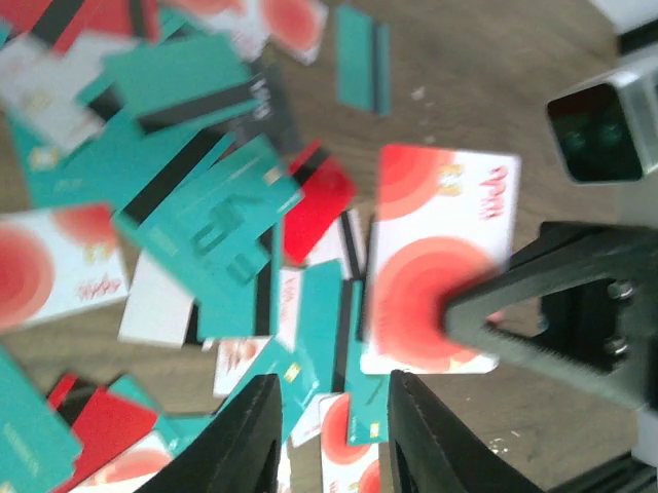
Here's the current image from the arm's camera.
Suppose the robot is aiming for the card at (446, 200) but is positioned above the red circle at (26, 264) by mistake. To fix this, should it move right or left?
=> right
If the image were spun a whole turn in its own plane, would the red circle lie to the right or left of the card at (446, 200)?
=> left
